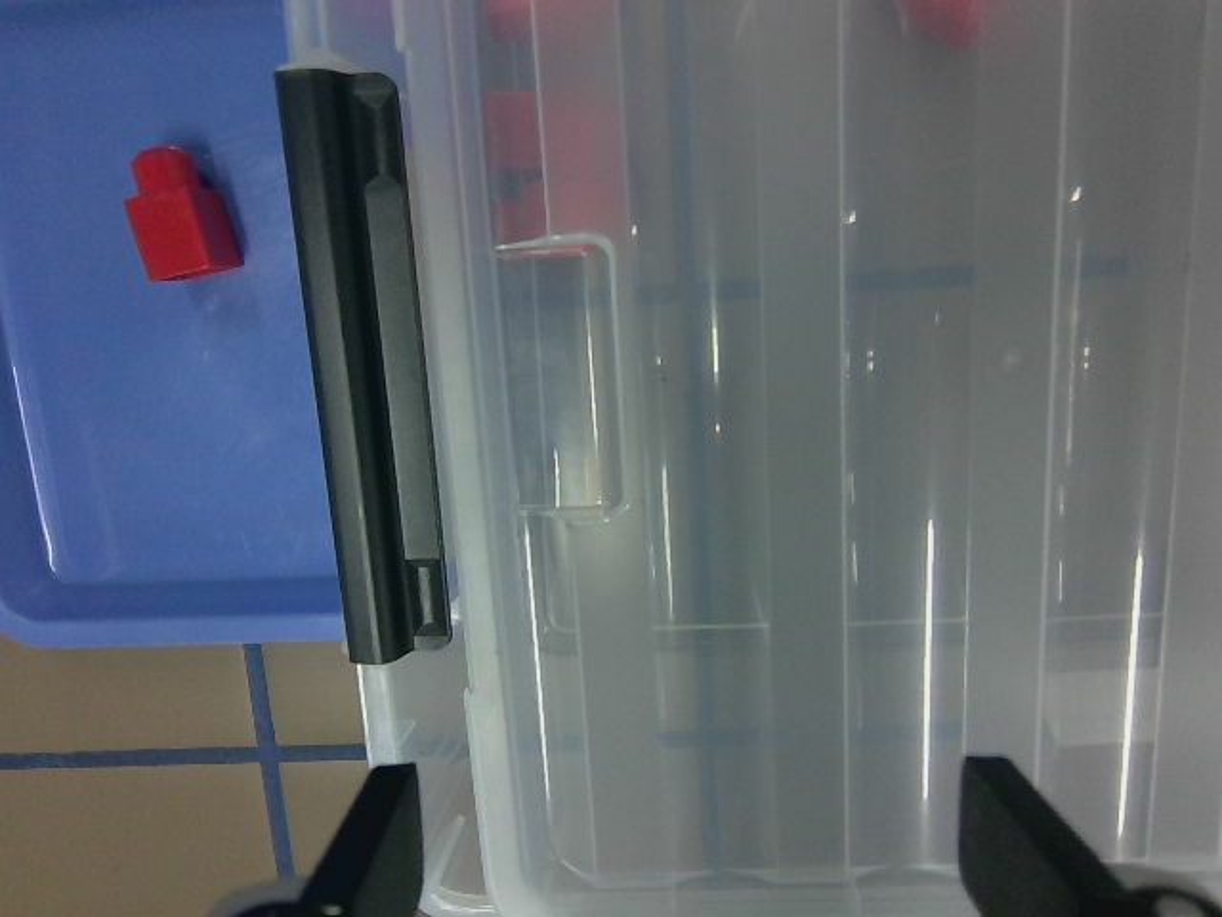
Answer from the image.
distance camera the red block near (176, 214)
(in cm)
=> 40.1 centimeters
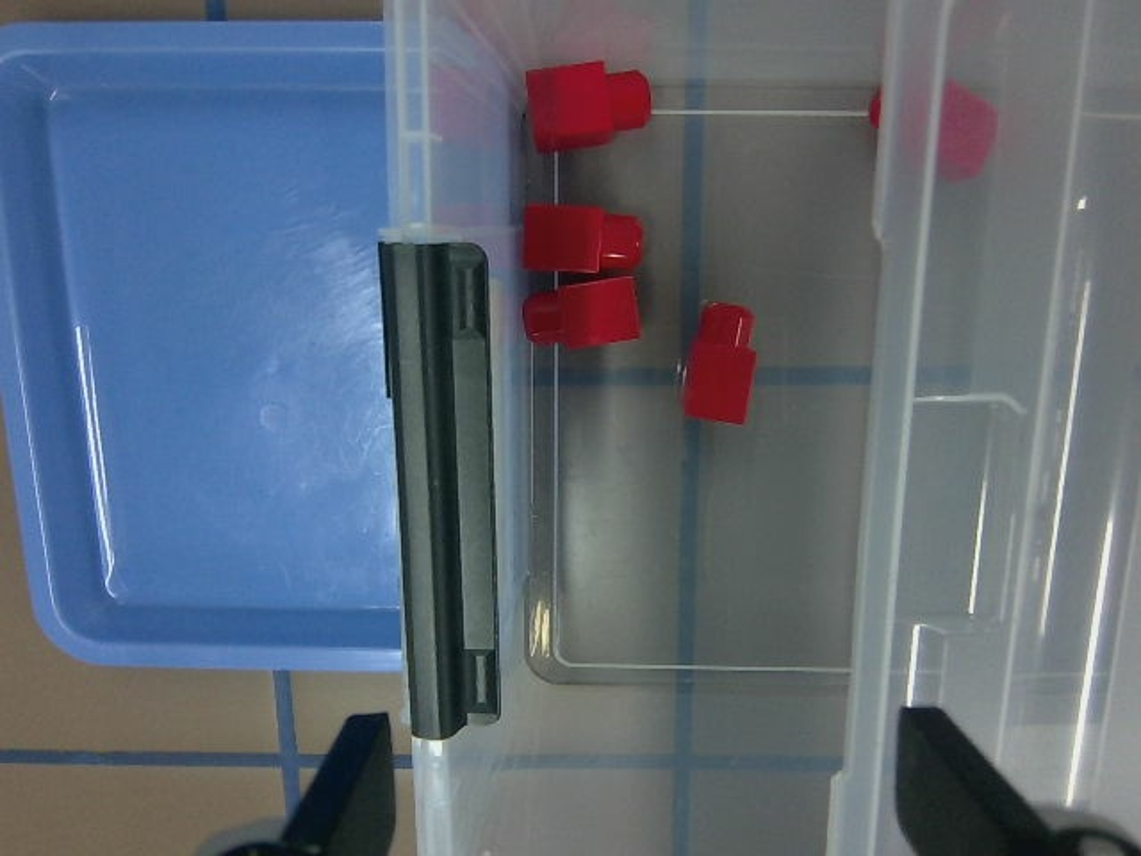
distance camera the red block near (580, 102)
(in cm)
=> 37.9 centimeters
